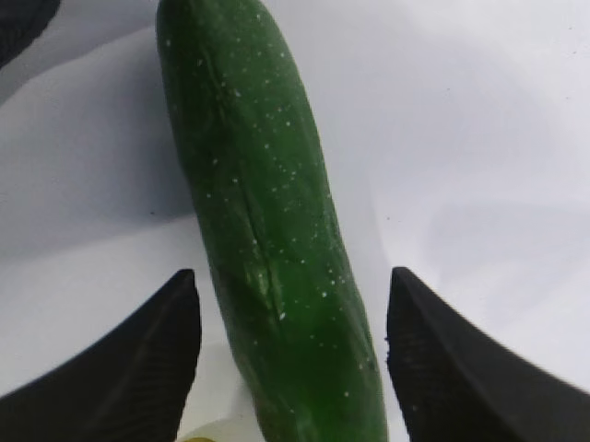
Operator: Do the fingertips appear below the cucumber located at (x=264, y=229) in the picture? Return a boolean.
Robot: true
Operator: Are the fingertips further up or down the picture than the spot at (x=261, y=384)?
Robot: up
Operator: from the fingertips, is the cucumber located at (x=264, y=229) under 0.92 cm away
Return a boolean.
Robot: false
